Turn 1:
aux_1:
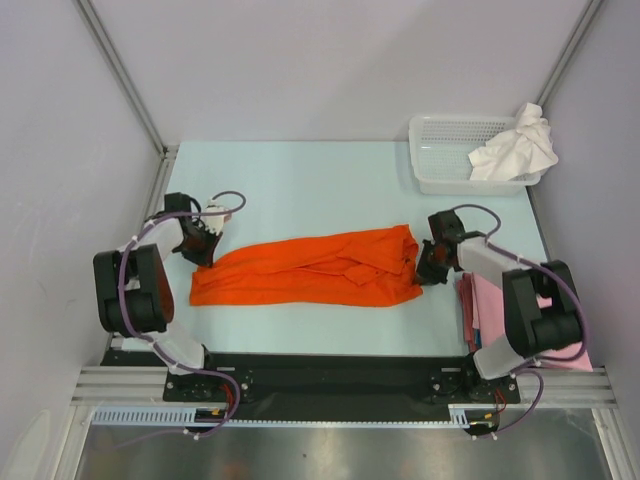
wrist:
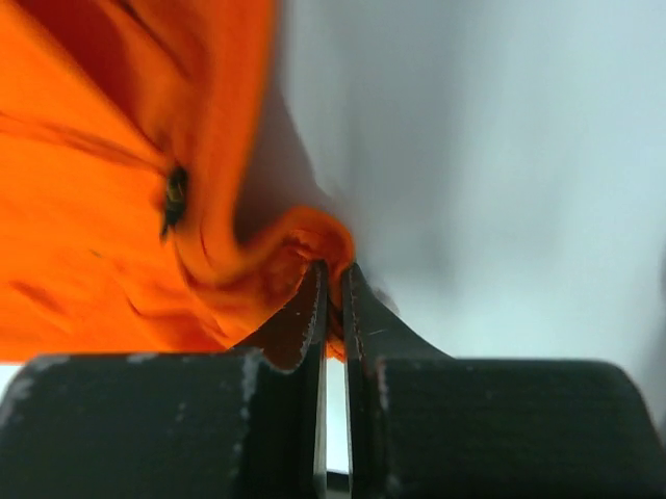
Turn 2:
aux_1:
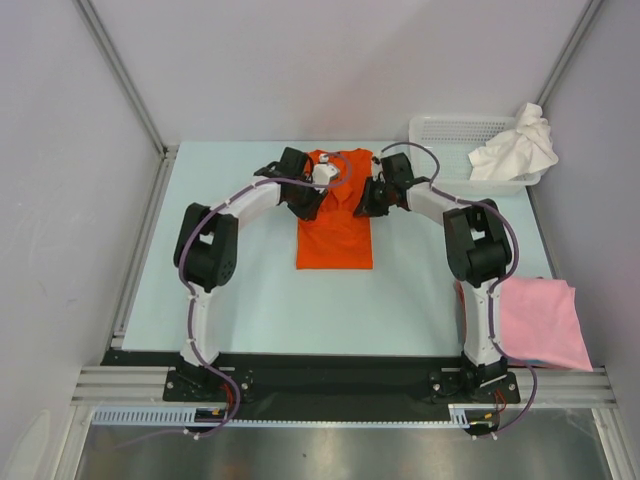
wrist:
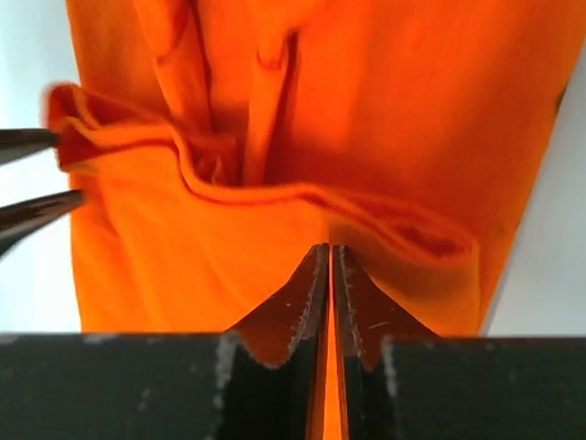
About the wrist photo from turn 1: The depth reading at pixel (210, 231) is 13.5 centimeters.
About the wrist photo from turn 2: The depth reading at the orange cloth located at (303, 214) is 15.4 centimeters.
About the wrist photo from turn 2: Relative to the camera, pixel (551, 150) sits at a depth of 12.4 centimeters.
